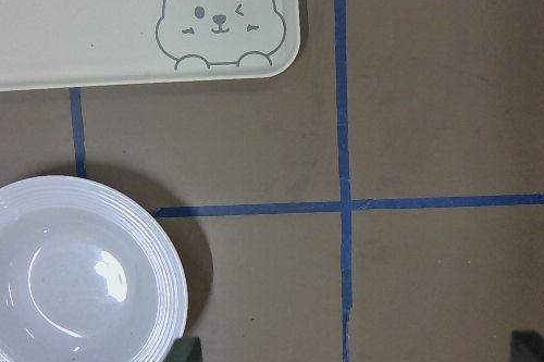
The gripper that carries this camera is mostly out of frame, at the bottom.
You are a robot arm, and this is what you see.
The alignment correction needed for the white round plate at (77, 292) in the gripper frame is 23.9 centimetres to the left and 9.4 centimetres down.
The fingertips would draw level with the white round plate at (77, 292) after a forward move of 31.1 centimetres.
